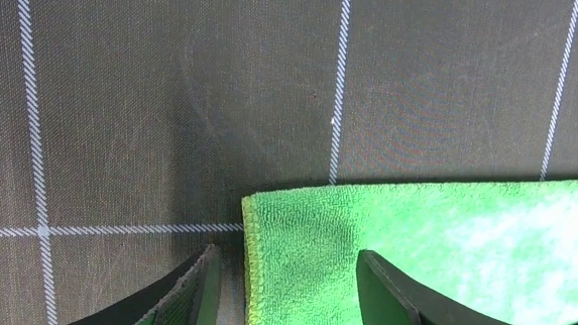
Prompt: Does reaching the green towel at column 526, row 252 mean moving the hand left or right?
Response: Right

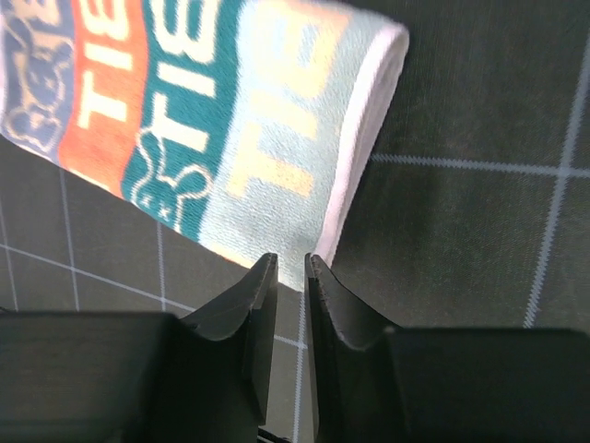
Prompt: Does reaching the towel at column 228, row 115 mean moving the hand left or right?
Response: Left

